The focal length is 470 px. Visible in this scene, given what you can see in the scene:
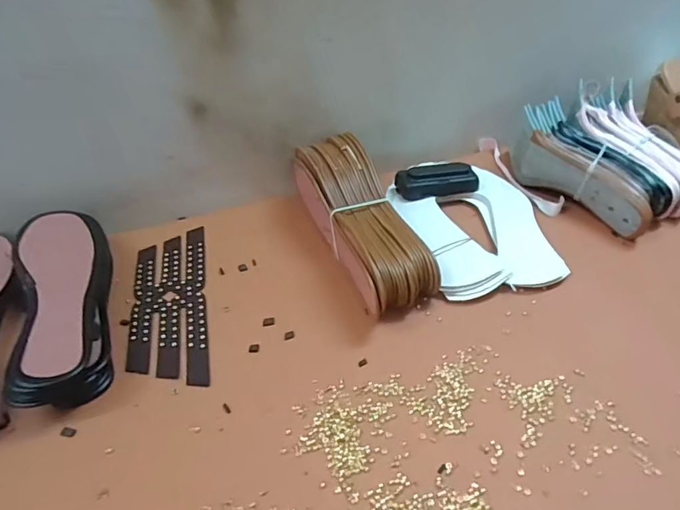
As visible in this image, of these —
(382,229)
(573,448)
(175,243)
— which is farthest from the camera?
(175,243)

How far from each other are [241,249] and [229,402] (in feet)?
0.634

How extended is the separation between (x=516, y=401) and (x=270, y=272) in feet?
0.918

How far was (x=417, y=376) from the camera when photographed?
1.358ft

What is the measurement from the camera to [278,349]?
44.0 cm

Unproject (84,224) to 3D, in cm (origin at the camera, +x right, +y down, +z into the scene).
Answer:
(-25.5, -3.1, 49.3)

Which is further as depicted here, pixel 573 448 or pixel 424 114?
pixel 424 114

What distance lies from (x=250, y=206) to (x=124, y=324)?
0.675 feet

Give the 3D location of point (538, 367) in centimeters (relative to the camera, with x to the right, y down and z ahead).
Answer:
(18.3, 10.3, 41.7)

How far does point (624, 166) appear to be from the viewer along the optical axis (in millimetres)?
555

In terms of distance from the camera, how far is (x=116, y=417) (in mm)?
389

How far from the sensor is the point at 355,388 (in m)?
0.406

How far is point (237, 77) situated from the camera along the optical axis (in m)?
0.515

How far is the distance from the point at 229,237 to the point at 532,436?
376 millimetres

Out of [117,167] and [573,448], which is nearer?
[573,448]

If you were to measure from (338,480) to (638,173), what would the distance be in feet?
1.641

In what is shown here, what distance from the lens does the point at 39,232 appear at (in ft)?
1.569

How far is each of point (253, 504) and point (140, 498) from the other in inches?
3.11

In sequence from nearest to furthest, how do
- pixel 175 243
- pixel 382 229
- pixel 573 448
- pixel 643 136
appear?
pixel 573 448 → pixel 382 229 → pixel 175 243 → pixel 643 136

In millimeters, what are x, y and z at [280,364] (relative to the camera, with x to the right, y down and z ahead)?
(-53, 99, 429)

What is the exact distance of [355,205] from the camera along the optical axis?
0.507 metres

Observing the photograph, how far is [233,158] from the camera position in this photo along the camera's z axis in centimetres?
57.4

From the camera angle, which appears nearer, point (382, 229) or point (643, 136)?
point (382, 229)
